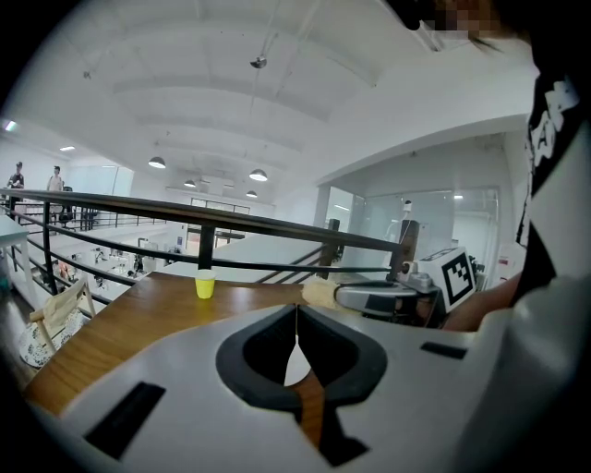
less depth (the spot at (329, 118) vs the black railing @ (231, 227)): black railing @ (231, 227)
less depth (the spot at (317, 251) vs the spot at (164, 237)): spot at (317, 251)
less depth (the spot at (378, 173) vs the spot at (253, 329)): spot at (253, 329)
